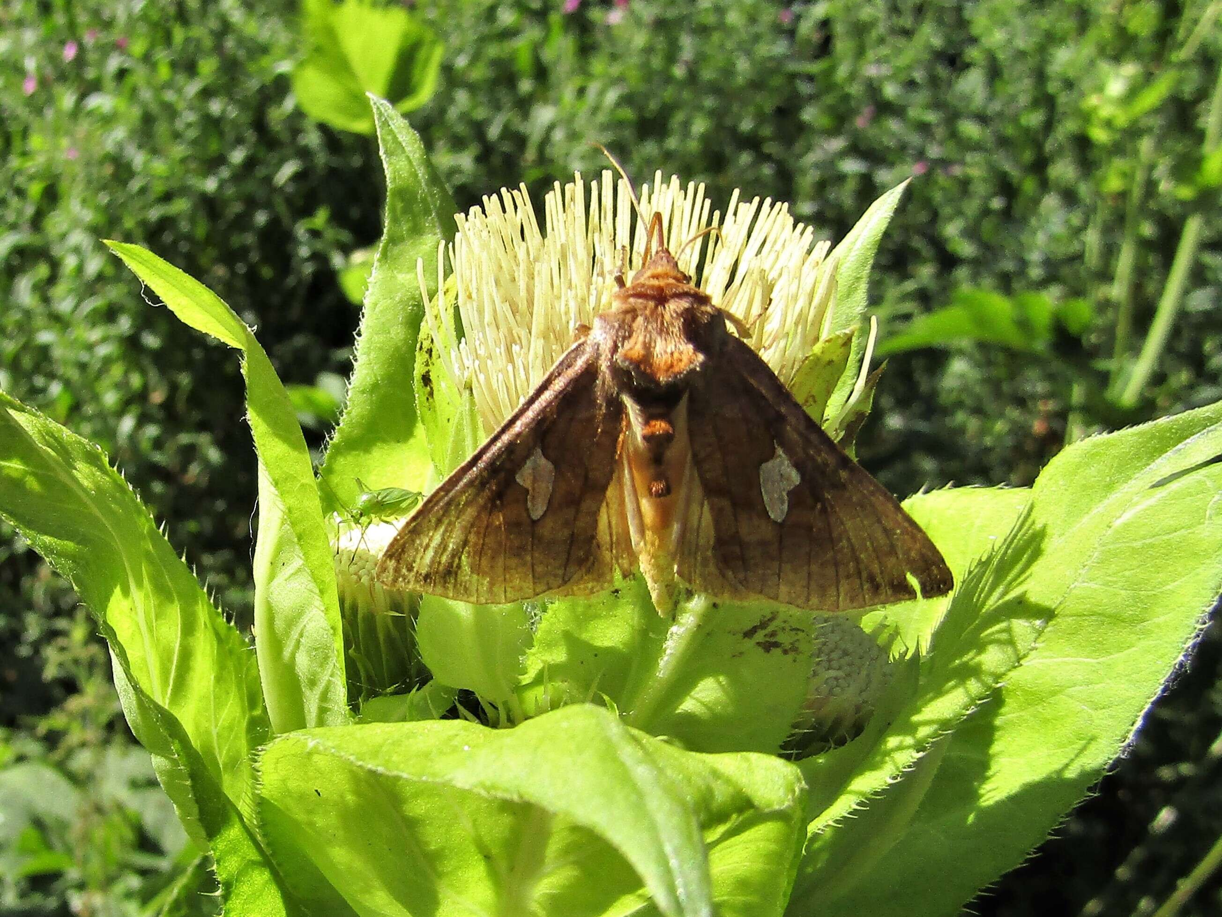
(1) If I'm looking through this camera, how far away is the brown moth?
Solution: Approximately 4.5 in.
